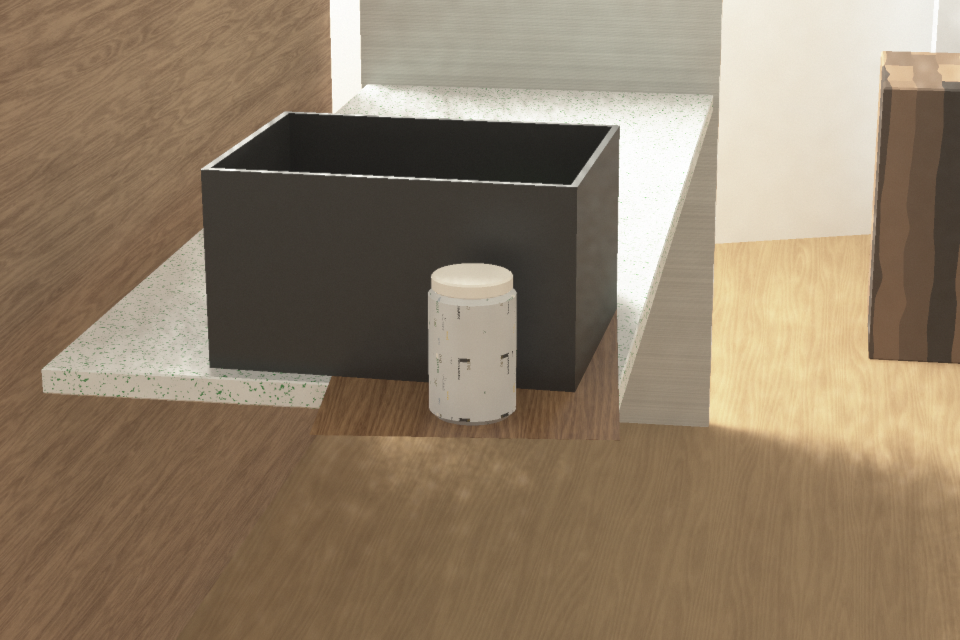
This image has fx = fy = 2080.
I'm checking: the jar seen at (472, 344) further than 4 meters from the camera?

no

distance from camera to the spot at pixel (5, 607)? Tell me briefly.

Maybe 2.37 meters.

For this photo, is the spot at pixel (258, 266) or the spot at pixel (936, 513) closer to the camera? Tell me briefly.

the spot at pixel (258, 266)

Estimate how far from the lens the spot at pixel (379, 259) is. Tell me briefly.

About 2.18 meters.

